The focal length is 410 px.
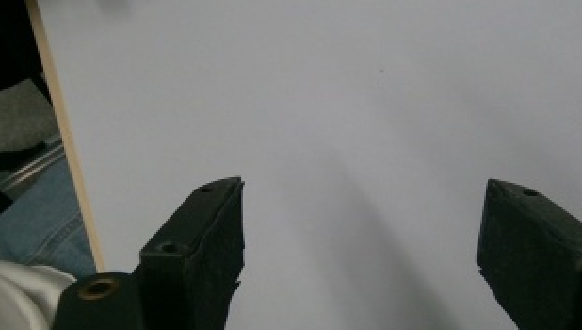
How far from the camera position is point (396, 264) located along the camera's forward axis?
0.498ft

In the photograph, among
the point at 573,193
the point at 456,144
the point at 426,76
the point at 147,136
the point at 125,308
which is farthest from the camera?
the point at 147,136

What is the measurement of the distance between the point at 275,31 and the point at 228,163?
0.08 metres

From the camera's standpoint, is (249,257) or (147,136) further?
(147,136)

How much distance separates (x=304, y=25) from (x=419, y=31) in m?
0.06

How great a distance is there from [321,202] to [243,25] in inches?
4.98

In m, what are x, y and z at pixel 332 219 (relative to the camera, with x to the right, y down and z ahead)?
(0.017, 0.023, 0.169)

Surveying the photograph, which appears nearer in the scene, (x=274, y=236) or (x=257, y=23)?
(x=274, y=236)

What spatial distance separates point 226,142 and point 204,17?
0.10 meters

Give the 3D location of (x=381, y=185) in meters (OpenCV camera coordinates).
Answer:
(0.038, 0.009, 0.168)

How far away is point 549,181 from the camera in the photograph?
14.8 cm

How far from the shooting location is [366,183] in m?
0.17

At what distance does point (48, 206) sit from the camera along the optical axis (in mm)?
371

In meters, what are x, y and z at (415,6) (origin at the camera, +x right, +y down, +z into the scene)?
(0.064, -0.082, 0.208)

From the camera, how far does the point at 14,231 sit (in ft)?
1.23

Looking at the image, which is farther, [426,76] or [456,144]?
[426,76]

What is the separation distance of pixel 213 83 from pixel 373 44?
0.09 metres

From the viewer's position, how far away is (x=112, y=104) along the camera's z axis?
24.9cm

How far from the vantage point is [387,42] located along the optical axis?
0.666 feet

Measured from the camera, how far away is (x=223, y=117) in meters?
0.21

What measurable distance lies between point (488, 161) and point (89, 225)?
193 millimetres

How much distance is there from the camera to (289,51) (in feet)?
0.73

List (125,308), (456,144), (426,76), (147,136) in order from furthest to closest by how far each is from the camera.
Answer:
(147,136) → (426,76) → (456,144) → (125,308)
